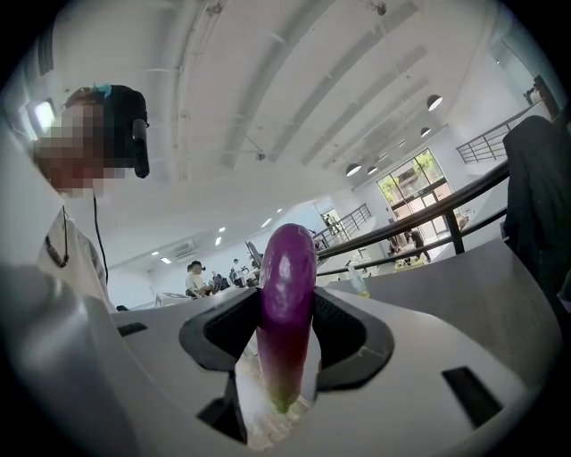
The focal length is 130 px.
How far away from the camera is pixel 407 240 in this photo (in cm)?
505.1

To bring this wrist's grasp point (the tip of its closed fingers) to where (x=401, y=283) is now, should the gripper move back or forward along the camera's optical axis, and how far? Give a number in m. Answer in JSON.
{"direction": "forward", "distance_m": 0.456}

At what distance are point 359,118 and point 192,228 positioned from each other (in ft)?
17.836

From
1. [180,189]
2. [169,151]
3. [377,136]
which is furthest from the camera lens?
[377,136]

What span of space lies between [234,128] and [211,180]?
1268 mm

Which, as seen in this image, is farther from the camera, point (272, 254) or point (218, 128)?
point (218, 128)

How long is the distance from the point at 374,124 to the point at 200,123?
5.241m

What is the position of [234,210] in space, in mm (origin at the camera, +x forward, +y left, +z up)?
(2964, 1165, 331)

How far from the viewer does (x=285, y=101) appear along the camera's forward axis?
227.0 cm

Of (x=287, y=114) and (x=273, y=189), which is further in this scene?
(x=273, y=189)

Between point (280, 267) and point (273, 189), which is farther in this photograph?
point (273, 189)

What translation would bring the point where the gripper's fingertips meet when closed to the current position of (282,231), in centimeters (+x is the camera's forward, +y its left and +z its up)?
(0.1, -0.5, 4.8)

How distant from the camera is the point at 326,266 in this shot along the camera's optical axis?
384.7cm

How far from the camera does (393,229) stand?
729 mm

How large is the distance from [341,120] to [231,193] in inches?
151.32

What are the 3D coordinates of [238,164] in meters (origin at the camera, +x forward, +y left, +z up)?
(3.193, 1.192, 1.538)

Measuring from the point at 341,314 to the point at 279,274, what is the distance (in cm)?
4.8

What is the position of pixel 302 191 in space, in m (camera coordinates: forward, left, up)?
(4.411, -0.560, 1.111)

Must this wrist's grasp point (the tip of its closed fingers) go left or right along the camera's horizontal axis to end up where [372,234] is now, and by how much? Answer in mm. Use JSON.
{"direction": "right", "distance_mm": 618}

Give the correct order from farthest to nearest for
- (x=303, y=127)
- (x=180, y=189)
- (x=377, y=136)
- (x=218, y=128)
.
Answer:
(x=377, y=136) → (x=303, y=127) → (x=180, y=189) → (x=218, y=128)

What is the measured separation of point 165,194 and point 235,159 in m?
1.724

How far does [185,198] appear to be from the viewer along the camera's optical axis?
240.4cm

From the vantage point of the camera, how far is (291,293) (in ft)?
0.294

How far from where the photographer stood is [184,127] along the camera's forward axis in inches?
57.16

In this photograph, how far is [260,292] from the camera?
0.096 metres

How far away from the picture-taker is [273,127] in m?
2.825

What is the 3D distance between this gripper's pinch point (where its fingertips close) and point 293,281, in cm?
2.4
